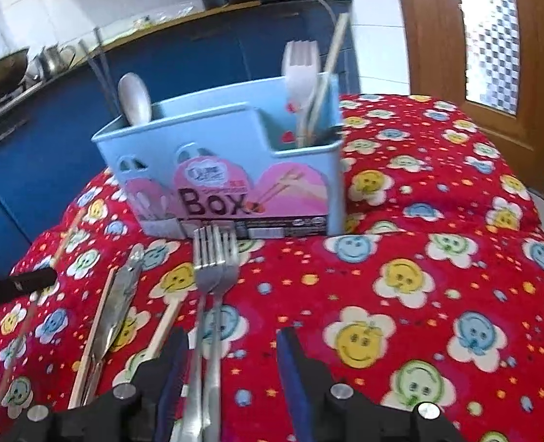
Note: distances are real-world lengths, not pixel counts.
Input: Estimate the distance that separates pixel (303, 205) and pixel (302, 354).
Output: 133 millimetres.
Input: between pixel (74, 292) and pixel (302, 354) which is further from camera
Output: Pixel (74, 292).
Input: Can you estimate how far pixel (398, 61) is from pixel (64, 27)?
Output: 1498 millimetres.
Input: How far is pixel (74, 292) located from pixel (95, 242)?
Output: 69 millimetres.
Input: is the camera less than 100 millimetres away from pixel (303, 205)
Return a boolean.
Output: False
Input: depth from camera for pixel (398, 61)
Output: 1254 millimetres.
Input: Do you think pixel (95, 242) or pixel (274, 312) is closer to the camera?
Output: Pixel (274, 312).
